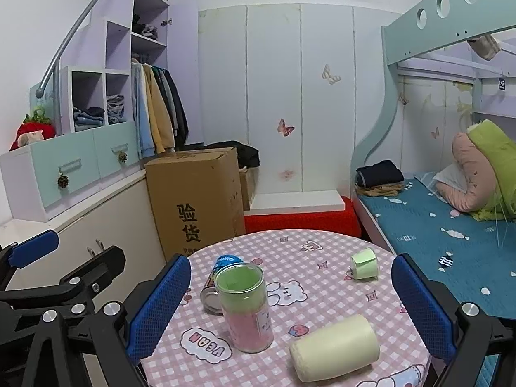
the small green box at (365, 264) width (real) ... 55 millimeters
